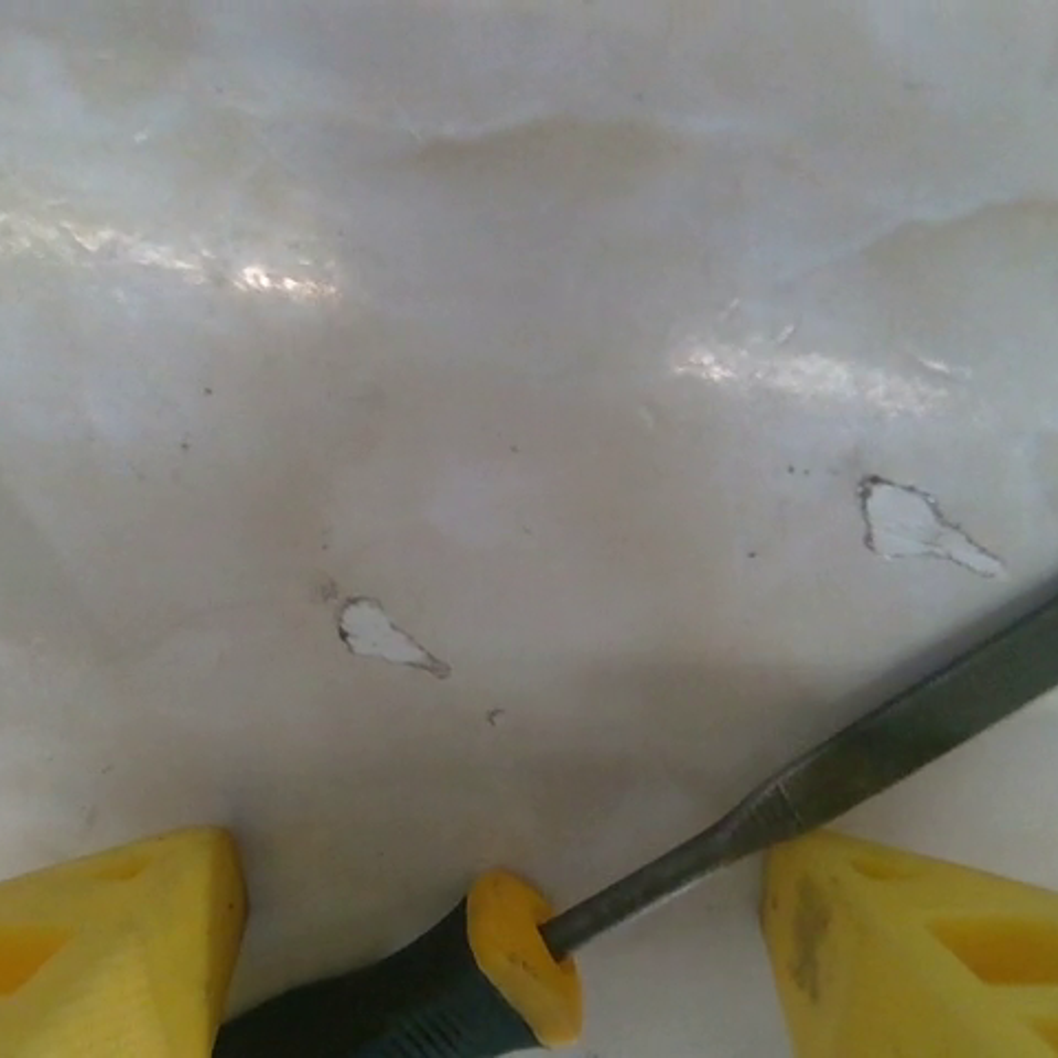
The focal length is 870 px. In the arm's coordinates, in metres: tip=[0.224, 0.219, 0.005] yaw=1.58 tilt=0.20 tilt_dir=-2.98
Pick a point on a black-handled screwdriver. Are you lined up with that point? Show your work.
Black-handled screwdriver: pixel (450, 997)
Spot straight below the gripper: (500, 866)
Error right in the image ≈ -0.005 m
Error up in the image ≈ -0.015 m
Image right, in the arm's axes = (cos(yaw), sin(yaw)) = (cos(1.58), sin(1.58)) = (-0.009, 1.000)
Image up, in the arm's axes = (-sin(yaw), cos(yaw)) = (-1.000, -0.009)
Move = error right × image right + error up × image up = -0.005 × (-0.009, 1.000) + (-0.015) × (-1.000, -0.009) = (0.015, -0.005) m
Target = tip + move = (0.224, 0.219) + (0.015, -0.005) = (0.239, 0.214) m
Length of the move = √(0.015² + (-0.005)²) = 0.016 m
Lined up (within 0.02 m)? 0.016 < 0.02, so yes
